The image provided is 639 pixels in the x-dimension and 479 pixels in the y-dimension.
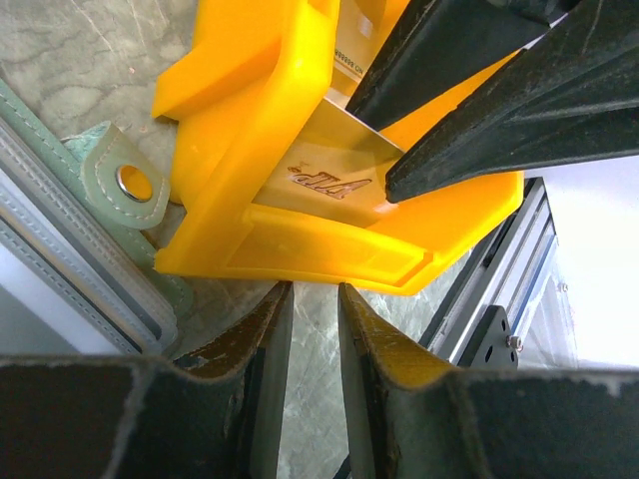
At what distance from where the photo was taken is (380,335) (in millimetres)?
97

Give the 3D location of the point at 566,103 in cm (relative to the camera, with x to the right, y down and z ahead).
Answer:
(5.8, -3.3, 9.1)

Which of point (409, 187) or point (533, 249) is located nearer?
point (409, 187)

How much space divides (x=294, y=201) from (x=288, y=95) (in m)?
0.043

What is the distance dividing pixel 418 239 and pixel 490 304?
20.4cm

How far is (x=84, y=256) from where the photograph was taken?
0.095 m

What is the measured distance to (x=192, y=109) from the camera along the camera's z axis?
115 mm

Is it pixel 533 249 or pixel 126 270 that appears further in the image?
pixel 533 249

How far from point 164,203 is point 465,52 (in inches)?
3.78

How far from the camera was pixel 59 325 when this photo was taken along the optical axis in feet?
0.284

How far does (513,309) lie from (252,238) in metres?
0.324

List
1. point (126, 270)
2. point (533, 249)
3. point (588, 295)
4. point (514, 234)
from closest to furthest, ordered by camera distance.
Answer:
point (126, 270) < point (514, 234) < point (533, 249) < point (588, 295)

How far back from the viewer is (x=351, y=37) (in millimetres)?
176

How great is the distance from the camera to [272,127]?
82mm

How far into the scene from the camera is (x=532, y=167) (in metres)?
0.113

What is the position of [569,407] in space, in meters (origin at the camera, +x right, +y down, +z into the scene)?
(0.022, 0.015, 0.034)

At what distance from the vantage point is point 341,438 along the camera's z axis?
0.628ft

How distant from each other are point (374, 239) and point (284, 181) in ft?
0.139

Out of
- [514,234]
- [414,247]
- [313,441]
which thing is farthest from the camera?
[514,234]

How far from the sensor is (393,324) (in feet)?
0.737

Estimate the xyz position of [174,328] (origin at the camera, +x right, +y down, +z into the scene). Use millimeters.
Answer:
(-41, 25, 112)

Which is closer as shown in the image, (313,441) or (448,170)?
(448,170)

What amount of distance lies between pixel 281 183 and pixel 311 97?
0.124 feet
